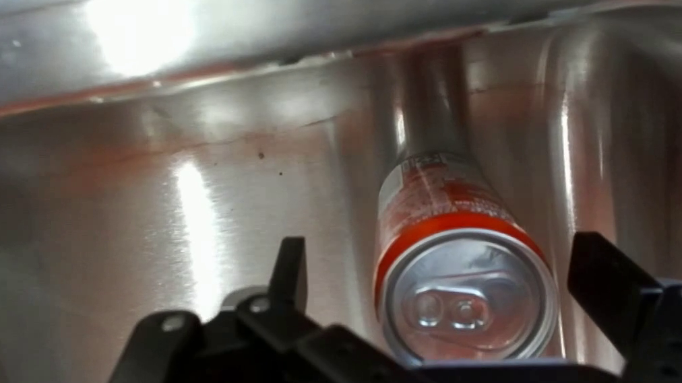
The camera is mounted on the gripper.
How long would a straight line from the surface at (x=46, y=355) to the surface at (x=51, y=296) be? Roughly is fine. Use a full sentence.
Going straight from the surface at (x=46, y=355) to the surface at (x=51, y=296) covers 4 centimeters.

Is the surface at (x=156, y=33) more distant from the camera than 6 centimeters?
yes

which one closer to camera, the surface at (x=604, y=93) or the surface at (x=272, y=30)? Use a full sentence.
From the camera's viewpoint, the closer of the surface at (x=604, y=93) and the surface at (x=272, y=30) is the surface at (x=272, y=30).

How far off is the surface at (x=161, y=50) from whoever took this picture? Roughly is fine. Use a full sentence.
The distance from the camera to the surface at (x=161, y=50) comes out to 14 centimeters.

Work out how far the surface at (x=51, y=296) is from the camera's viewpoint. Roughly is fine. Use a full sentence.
From the lens, the surface at (x=51, y=296) is about 28 centimeters away.

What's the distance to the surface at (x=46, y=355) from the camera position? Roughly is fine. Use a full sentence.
The distance between the lens and the surface at (x=46, y=355) is 29 centimeters.

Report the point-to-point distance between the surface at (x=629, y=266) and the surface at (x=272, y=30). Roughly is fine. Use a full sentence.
Measured in 3D, the distance from the surface at (x=629, y=266) to the surface at (x=272, y=30) is 11 centimeters.

